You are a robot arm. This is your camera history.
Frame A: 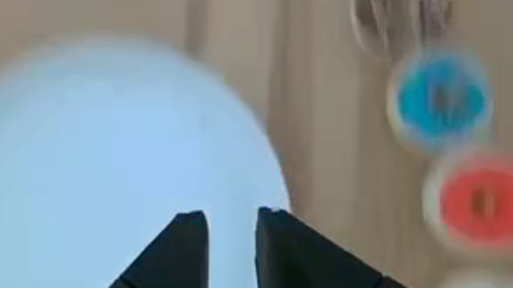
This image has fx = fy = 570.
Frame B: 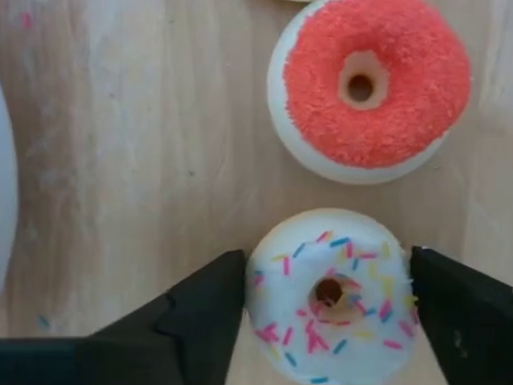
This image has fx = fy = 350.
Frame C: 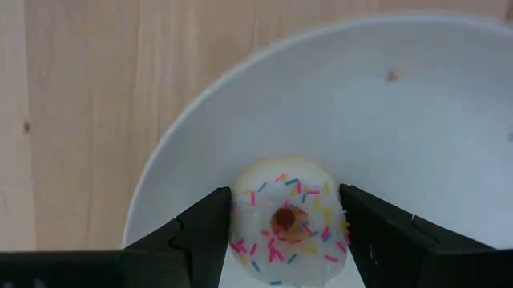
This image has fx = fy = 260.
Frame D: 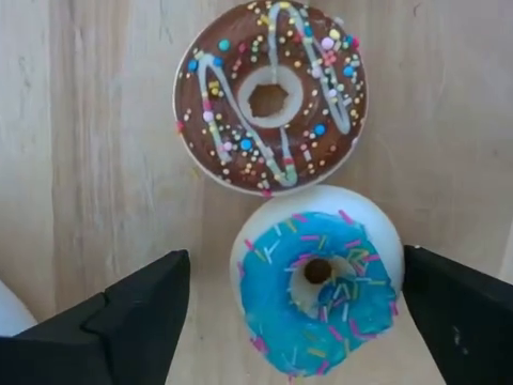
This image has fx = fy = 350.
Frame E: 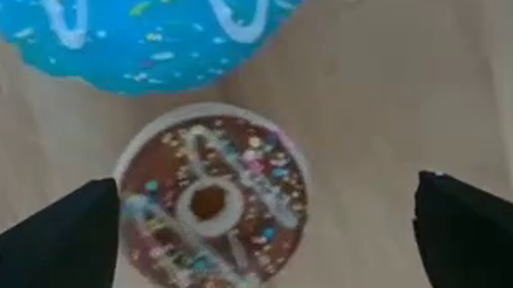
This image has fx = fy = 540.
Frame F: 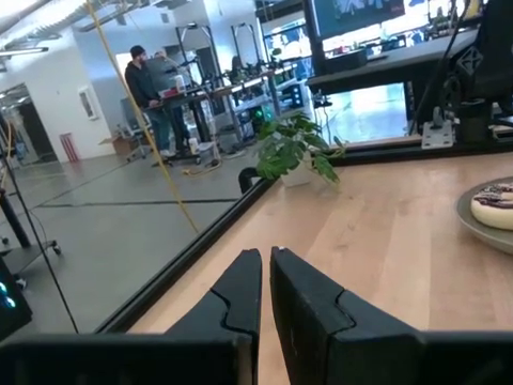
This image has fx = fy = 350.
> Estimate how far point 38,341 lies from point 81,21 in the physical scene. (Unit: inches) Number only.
218.6
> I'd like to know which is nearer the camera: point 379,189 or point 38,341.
point 38,341
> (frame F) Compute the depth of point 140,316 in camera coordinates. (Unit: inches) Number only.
15.4
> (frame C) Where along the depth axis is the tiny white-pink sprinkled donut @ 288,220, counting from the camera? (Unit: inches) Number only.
3.6
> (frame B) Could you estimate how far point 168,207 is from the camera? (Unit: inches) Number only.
3.9
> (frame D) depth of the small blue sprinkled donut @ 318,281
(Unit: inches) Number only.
4.0
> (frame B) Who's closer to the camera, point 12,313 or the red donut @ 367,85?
red donut @ 367,85
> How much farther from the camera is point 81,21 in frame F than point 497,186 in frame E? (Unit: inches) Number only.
170.8
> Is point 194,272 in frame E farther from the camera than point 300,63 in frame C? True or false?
True
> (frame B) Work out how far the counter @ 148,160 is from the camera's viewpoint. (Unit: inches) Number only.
3.8
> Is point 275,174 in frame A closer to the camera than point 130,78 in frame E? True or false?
False
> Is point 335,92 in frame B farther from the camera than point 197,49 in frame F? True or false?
False
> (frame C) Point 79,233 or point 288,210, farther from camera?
point 79,233
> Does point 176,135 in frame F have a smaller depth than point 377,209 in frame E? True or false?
False
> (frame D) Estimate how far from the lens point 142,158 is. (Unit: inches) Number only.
4.1
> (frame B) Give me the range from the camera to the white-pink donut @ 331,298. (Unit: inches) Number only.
3.5
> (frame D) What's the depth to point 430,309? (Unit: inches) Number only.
3.5
